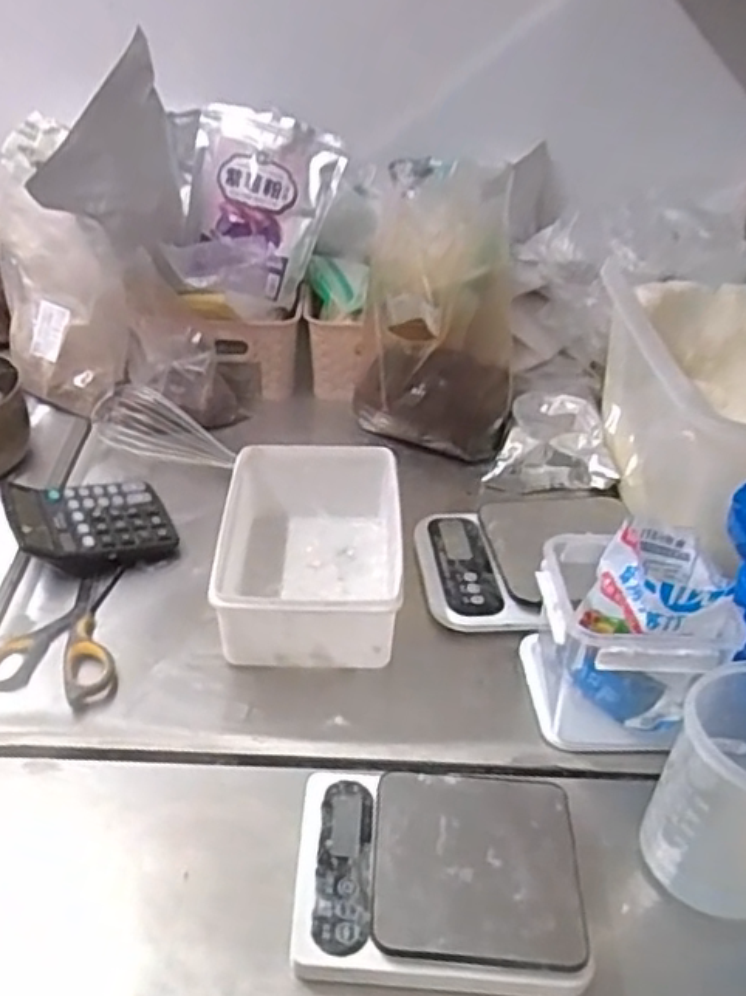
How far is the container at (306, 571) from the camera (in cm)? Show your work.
Edge pixels: (306, 444), (306, 668)
Actual size: about 19.2 cm
Size in pixels = 668 - 444 = 224 px
Focal length: about 860 px
Distance from the camera = focal length * actual size / size in pixels = 860 * 19.2 / 224 = 73.7 cm
